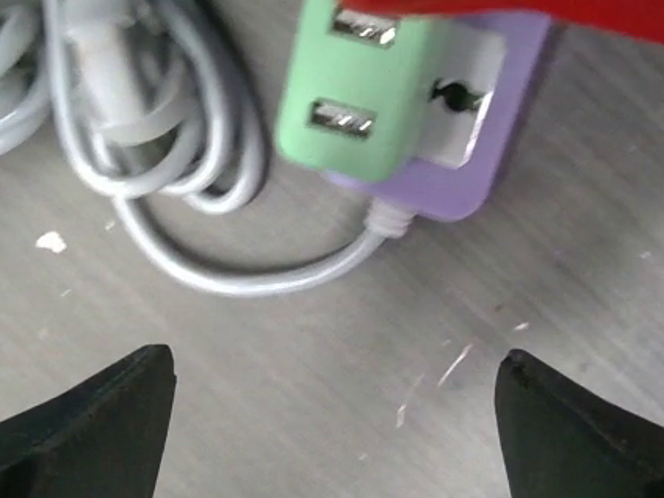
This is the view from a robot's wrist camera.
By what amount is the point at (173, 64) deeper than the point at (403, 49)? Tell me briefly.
Something like 6.1 cm.
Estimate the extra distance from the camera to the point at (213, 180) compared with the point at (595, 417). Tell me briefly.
11.8 cm more distance.
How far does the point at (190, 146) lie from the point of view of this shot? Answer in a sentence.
I'd say 20.8 cm.
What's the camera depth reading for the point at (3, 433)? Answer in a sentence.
It's 9.5 cm away.
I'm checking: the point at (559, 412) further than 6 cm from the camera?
yep
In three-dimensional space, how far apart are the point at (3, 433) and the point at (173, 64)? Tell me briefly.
Roughly 13.4 cm in a straight line.
